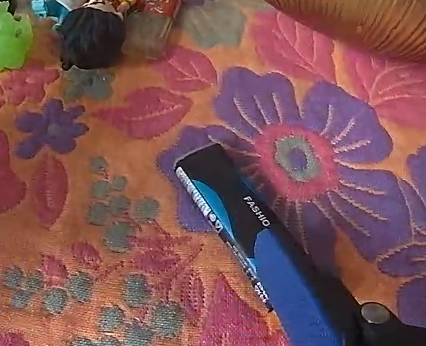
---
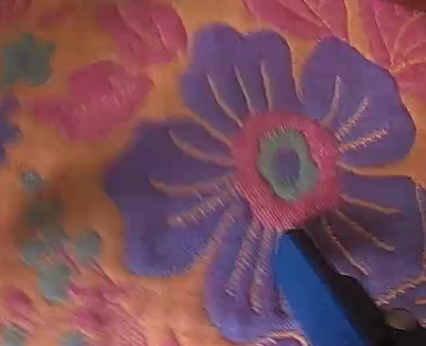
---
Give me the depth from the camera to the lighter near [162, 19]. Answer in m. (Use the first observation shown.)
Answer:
Close to 0.215 m.
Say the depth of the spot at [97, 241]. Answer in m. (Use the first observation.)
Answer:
About 0.141 m.
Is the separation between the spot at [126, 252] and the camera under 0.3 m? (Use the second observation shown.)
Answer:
Yes
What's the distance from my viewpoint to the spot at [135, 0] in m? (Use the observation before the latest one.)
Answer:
The depth is 0.214 m.
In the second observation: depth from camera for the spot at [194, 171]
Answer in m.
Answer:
Maybe 0.132 m.
